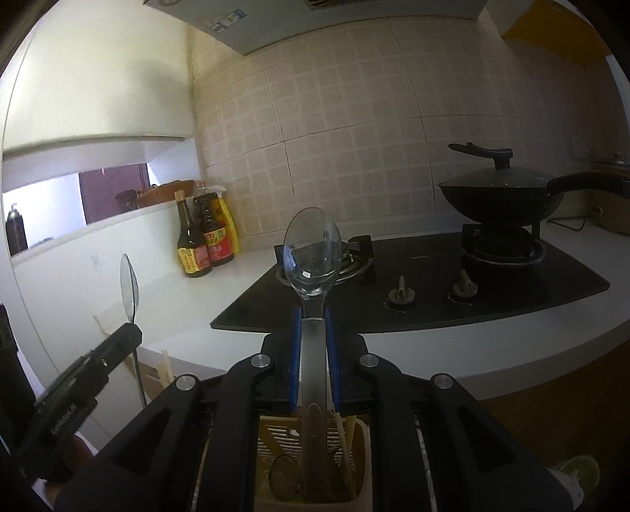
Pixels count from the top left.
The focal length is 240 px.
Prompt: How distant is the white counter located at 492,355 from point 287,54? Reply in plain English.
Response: roughly 94.9 cm

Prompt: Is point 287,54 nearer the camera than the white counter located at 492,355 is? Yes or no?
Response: No.

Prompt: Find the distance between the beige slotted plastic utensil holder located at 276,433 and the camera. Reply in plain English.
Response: About 16.3 cm from the camera.

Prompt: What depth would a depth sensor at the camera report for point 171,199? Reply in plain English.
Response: It's about 70.5 cm away.

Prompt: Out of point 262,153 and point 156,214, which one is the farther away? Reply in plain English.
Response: point 262,153

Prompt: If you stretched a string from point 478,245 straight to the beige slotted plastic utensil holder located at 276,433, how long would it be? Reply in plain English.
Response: Just about 49.2 cm.

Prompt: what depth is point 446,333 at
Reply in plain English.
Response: Point 446,333 sits about 25.4 cm away.

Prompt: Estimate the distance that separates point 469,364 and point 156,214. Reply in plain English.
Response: About 82.1 cm apart.

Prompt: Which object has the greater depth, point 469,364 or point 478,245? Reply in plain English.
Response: Looks like point 478,245.

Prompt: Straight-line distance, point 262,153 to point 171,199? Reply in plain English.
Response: It comes to 34.9 cm.

